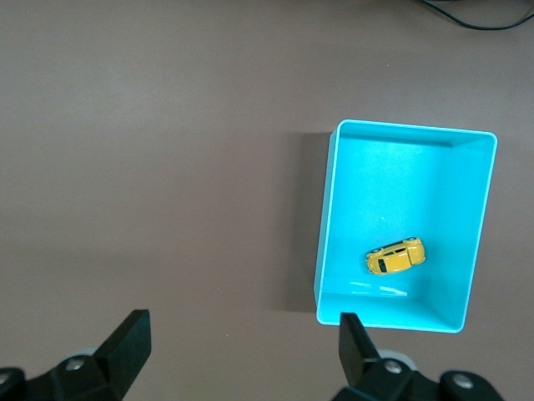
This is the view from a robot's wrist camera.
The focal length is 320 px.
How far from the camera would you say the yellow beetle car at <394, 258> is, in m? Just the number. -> 0.568
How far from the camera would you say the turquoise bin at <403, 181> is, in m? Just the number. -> 0.583
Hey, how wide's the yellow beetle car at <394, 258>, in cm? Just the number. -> 4.8
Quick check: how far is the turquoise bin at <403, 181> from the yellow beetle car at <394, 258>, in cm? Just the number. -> 13.9
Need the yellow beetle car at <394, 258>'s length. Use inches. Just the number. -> 4.1
